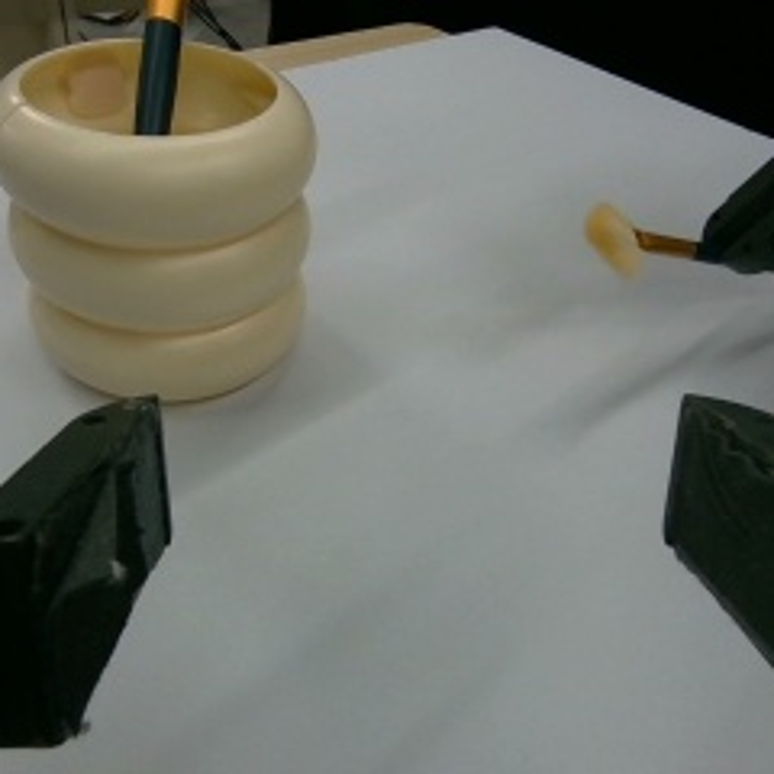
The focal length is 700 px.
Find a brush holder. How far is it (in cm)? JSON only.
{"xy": [156, 220], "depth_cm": 19.8}
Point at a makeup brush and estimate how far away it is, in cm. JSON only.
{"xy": [166, 43], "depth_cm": 23.3}
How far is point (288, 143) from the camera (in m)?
0.214
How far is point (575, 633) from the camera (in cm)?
20.8
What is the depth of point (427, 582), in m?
0.215
